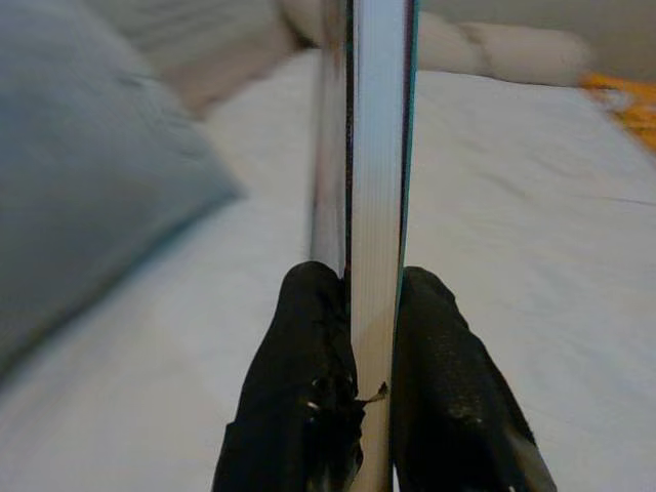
1. Please report the distance between the lens and the thin flat book seen at column 377, row 154. Give it in metres. Roughly is fine. Digits only.
0.07
2. For the surface at column 534, row 283 and the surface at column 147, row 397, whose distance to the camera is larger?
surface at column 534, row 283
3. Which is further off, the surface at column 22, row 154 or the surface at column 220, row 233?
surface at column 220, row 233
